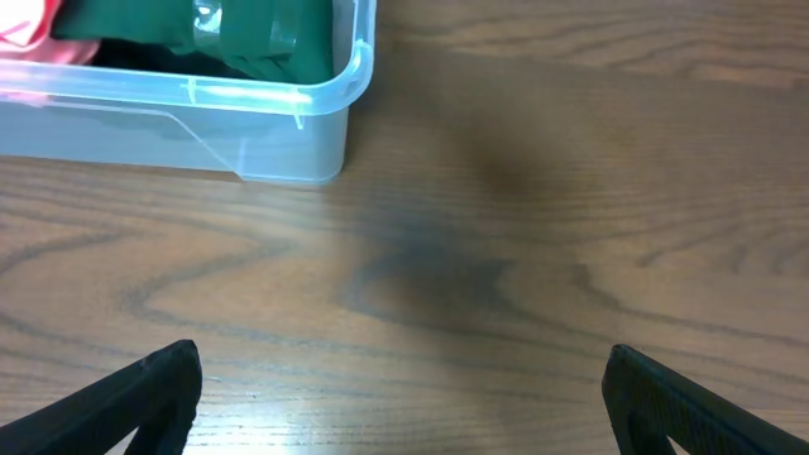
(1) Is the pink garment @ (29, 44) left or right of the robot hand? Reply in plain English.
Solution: With the gripper as reference, the pink garment @ (29, 44) sits to the left.
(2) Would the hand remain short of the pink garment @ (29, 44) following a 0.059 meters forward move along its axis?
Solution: yes
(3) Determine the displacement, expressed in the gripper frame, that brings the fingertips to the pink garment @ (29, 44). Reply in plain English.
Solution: In the end effector's own frame, reaching the pink garment @ (29, 44) takes a move of 0.162 meters to the left, 0.069 meters up and 0.120 meters forward.
